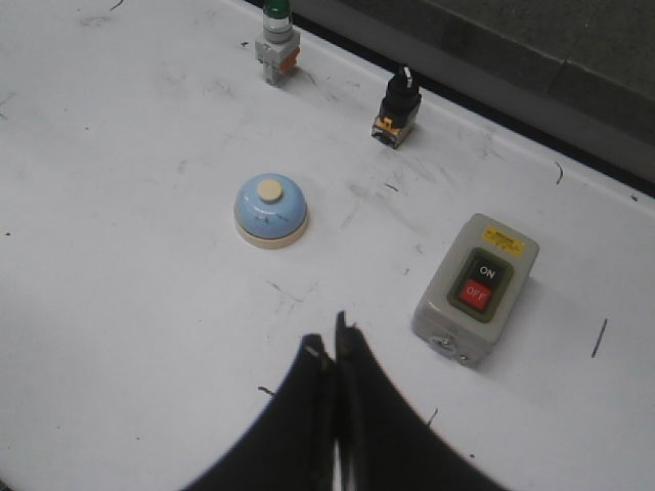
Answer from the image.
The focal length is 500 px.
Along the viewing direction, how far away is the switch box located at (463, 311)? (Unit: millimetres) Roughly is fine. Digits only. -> 344
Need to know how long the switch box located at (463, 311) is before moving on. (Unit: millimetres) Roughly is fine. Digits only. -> 108
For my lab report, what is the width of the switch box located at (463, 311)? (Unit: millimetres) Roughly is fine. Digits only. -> 55
